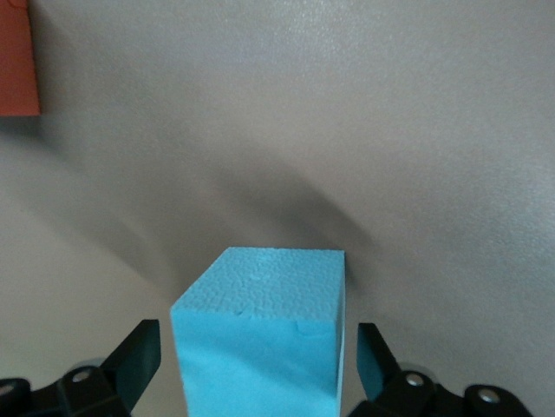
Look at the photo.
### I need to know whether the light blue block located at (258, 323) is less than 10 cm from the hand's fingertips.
Yes

